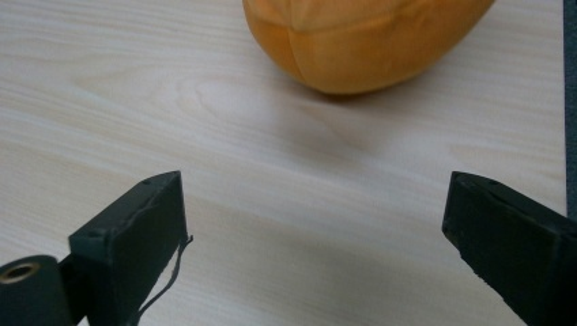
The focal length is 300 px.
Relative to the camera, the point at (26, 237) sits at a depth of 16 cm.
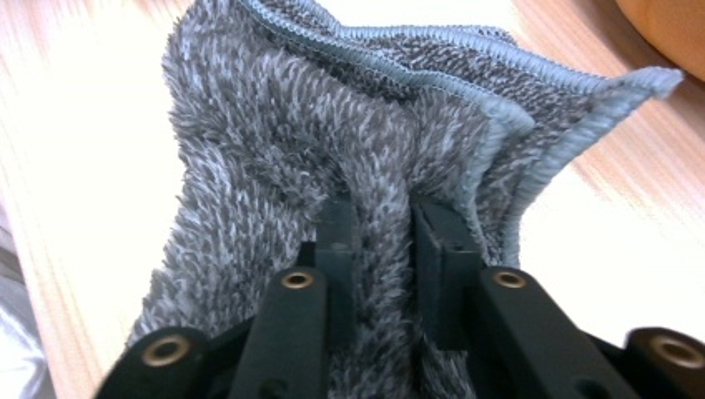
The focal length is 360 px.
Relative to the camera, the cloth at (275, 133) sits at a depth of 11 cm.
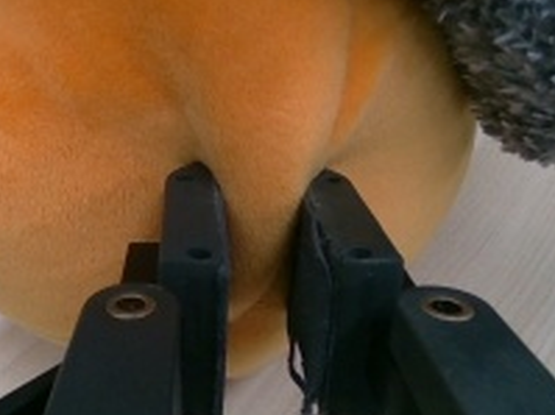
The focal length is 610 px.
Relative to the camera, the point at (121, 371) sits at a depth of 6 cm.
